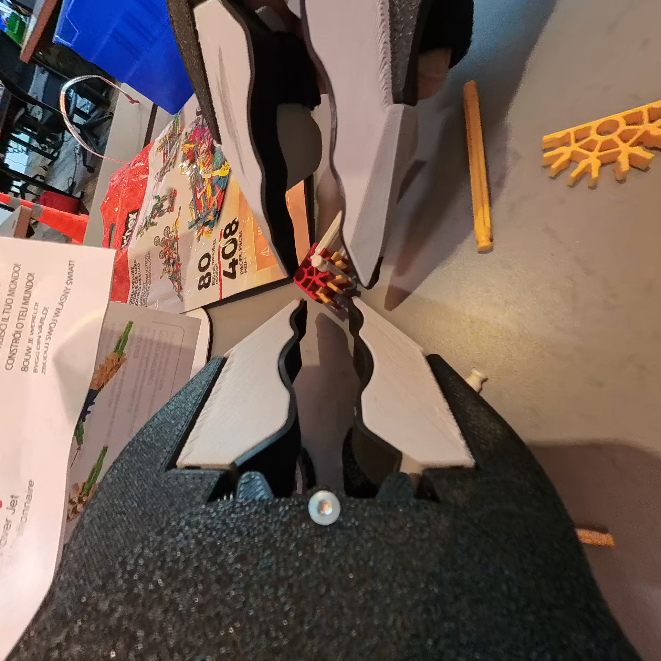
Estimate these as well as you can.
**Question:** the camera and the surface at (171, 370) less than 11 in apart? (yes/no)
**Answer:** yes

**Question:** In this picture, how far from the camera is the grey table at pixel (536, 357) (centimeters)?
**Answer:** about 10.7 cm

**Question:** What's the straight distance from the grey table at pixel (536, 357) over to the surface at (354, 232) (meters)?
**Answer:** about 0.085 m

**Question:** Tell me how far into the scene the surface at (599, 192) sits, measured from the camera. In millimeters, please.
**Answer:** about 106 mm

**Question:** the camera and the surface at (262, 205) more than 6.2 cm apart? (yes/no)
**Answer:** yes

